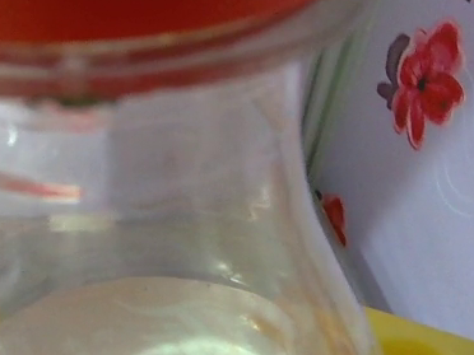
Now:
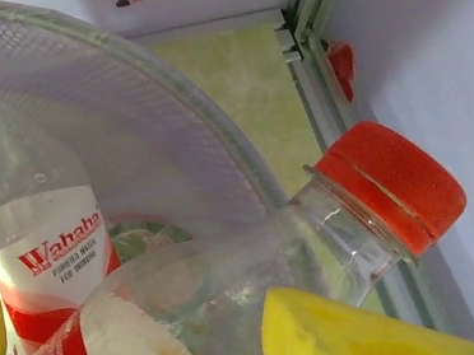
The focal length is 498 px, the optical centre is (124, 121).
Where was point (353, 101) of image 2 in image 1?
[346, 245]
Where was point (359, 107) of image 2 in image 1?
[351, 251]
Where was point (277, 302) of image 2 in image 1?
moved
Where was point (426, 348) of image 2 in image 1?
on the gripper
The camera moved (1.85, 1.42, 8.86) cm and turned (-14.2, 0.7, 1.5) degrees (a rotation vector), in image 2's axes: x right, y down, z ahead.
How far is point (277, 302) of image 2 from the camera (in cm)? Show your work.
Same point in image 1: it moved, so can't triangulate
Estimated depth ≈ 8.4 cm
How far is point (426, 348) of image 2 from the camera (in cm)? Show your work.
Same point in image 1: it moves with the camera, so can't triangulate
Estimated depth ≈ 6.8 cm
